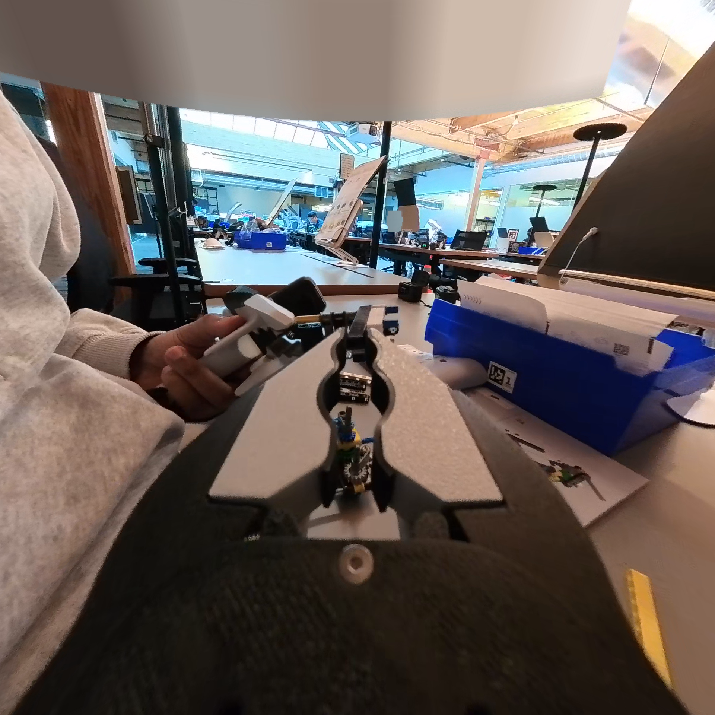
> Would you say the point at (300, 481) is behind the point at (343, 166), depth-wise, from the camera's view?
Nope
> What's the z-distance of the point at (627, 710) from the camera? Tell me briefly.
Somewhere near 0.04 m.
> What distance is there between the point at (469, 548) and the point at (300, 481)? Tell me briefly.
About 0.04 m apart.
